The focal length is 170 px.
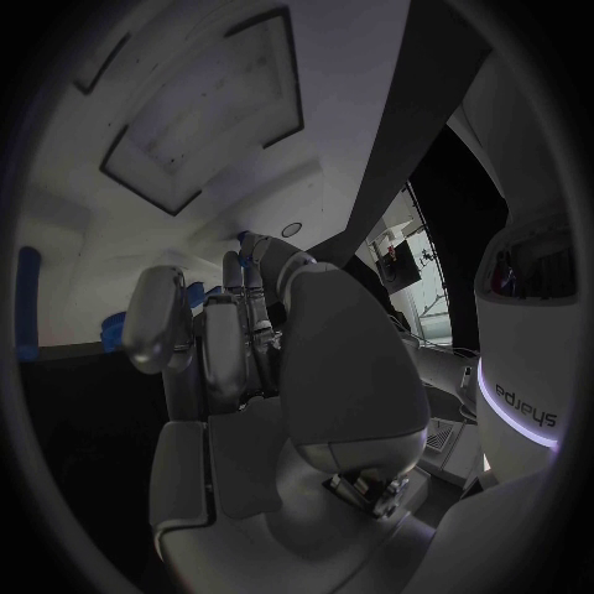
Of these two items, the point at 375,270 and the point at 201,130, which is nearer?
the point at 201,130

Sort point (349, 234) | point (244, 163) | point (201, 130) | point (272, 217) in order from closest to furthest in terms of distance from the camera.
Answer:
1. point (201, 130)
2. point (244, 163)
3. point (272, 217)
4. point (349, 234)

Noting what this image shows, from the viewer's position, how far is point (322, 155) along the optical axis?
3.72 inches

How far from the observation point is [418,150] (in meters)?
0.120

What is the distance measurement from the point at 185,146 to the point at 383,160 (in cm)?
15.7

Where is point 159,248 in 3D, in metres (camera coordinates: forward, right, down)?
(0.094, -0.096, -0.028)

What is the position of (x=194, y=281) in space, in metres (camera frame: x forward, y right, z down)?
(0.161, -0.106, -0.013)

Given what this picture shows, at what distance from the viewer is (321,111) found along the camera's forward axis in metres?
0.064

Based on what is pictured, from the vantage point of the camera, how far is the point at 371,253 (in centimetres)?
164.8

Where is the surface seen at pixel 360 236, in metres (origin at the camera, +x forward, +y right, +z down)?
(0.346, 0.152, -0.107)

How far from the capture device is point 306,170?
0.100 meters

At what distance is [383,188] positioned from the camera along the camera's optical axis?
175mm

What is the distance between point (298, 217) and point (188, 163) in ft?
0.373

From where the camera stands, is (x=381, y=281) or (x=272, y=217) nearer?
(x=272, y=217)

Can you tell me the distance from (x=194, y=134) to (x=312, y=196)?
105 mm

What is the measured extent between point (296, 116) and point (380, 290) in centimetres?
166.0

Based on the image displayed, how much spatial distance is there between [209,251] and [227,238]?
0.066 ft

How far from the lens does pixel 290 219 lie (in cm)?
14.7

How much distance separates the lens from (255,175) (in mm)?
87

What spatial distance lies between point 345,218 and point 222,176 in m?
0.180

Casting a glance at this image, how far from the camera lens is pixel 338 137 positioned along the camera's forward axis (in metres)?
0.085

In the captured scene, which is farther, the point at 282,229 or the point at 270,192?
the point at 282,229

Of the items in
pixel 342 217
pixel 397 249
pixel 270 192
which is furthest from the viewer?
pixel 397 249
